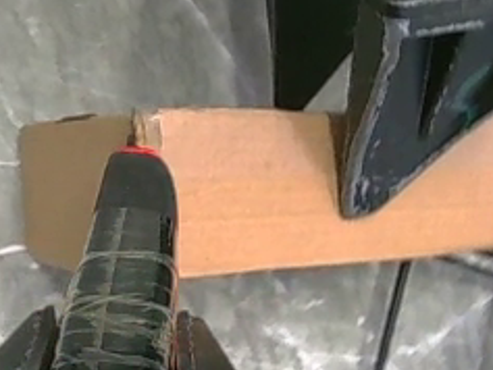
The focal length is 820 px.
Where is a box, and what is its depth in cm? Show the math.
Position in the image: (256, 169)
Edge pixels: (278, 111), (278, 267)
Span in the image = 267 − 111 = 156 px
Real span ≈ 5.1 cm
Distance = focal length × real span / span in the image = 820 × 5.1 / 156 = 26.8 cm
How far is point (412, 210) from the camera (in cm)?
29.1
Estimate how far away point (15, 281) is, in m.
0.32
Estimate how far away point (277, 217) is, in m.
0.27
